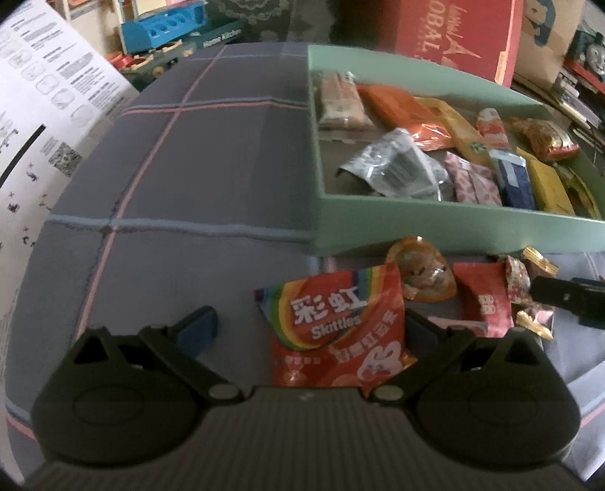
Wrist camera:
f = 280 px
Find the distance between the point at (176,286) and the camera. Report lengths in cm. About 16.5 cm
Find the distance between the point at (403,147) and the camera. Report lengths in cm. About 18.8 cm
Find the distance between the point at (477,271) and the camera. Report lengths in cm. About 16.9 cm
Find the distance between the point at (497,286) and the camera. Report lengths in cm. About 16.1 cm
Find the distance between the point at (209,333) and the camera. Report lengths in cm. About 13.3 cm
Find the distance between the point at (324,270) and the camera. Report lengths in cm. About 17.9 cm
